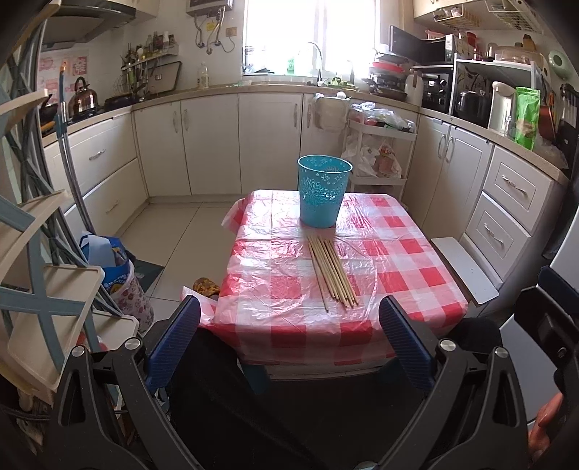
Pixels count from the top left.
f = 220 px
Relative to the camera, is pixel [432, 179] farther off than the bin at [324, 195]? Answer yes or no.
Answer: Yes.
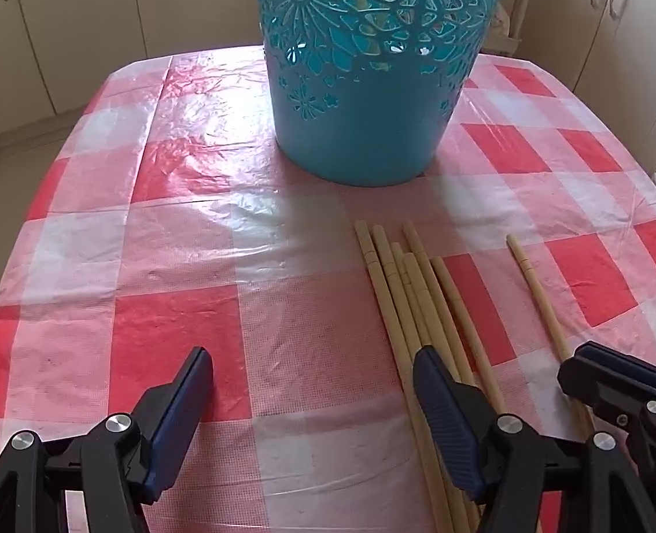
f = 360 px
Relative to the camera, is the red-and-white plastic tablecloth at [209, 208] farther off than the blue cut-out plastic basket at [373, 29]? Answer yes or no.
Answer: Yes.
